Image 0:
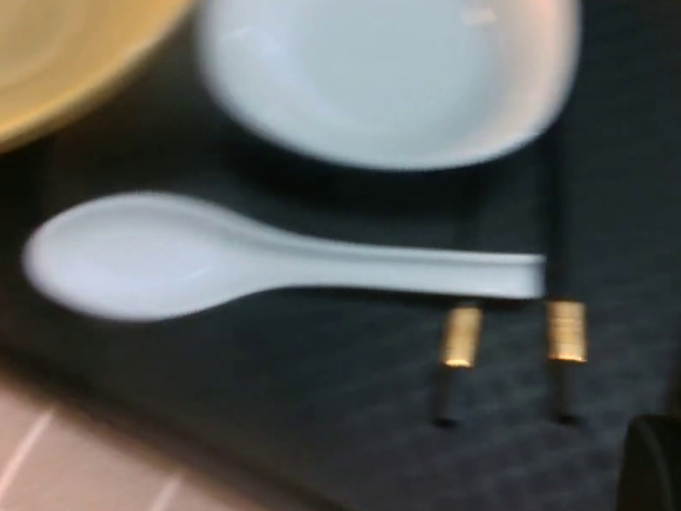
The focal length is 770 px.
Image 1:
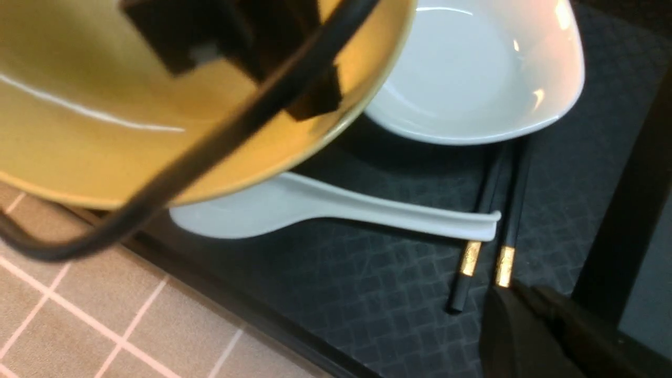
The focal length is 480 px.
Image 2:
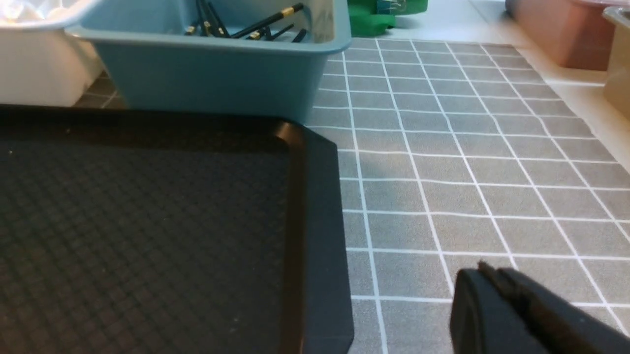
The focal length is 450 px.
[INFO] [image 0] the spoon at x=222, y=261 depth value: 27.2 centimeters
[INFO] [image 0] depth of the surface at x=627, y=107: 28.5 centimeters
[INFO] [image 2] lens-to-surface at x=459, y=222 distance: 32.1 centimeters
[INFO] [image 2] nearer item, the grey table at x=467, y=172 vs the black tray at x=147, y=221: The black tray
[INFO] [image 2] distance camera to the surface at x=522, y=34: 62.9 centimeters
